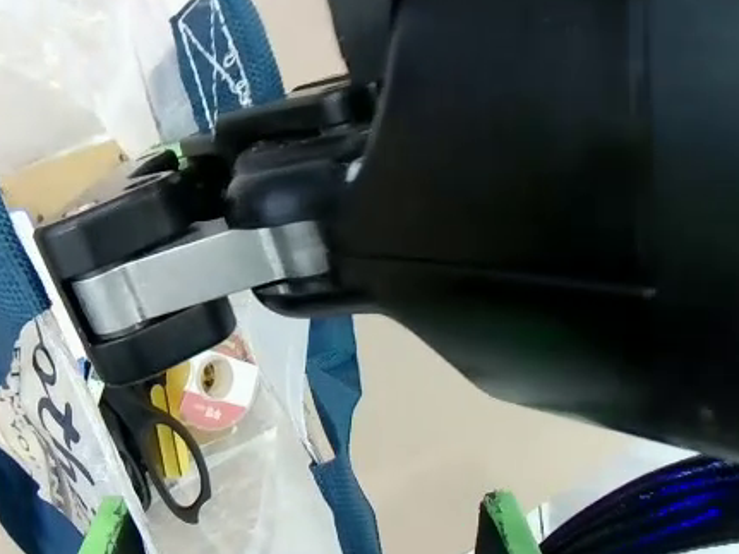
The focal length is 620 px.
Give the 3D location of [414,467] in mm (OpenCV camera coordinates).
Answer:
(40, 161, 511)

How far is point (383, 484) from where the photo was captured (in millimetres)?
493

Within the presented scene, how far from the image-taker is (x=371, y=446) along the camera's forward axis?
19.11 inches

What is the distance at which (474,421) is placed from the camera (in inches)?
21.64

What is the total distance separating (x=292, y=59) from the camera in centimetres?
43.9

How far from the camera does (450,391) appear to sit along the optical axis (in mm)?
532

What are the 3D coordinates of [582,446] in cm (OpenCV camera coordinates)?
(23.9, 18.4, 64.8)

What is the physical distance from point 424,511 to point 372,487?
6.5 centimetres

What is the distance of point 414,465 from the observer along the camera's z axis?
1.677ft

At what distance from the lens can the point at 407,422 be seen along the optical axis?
0.507 m

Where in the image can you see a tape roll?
[216,383]

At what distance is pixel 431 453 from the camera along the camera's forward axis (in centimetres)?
52.1
